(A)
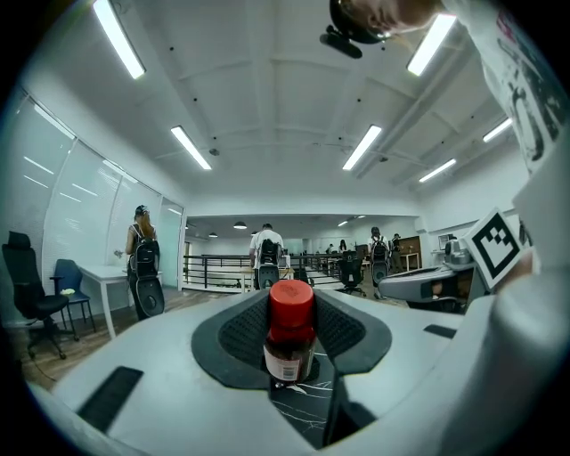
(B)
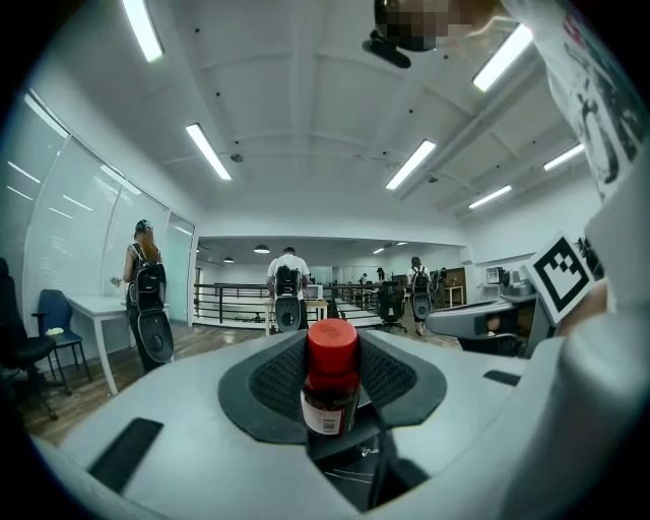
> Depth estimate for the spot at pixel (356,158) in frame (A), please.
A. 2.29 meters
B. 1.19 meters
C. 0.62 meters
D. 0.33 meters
A.
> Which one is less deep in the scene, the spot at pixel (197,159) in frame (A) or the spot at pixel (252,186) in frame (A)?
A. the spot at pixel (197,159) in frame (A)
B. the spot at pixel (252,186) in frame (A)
A.
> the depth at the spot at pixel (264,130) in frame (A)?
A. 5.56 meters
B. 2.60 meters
B.
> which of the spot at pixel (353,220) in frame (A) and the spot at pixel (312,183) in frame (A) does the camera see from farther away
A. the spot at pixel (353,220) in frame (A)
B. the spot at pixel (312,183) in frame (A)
A.
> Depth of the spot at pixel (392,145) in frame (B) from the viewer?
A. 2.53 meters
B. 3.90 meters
A.
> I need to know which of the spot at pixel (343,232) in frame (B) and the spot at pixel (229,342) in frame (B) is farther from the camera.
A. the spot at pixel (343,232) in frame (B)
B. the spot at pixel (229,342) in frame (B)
A.
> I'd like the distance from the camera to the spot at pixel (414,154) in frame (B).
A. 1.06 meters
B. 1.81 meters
B.
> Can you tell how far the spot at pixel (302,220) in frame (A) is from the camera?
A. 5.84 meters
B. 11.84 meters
A.
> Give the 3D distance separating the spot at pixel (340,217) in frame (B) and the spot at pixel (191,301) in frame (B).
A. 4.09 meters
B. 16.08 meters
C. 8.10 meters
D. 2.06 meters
A.
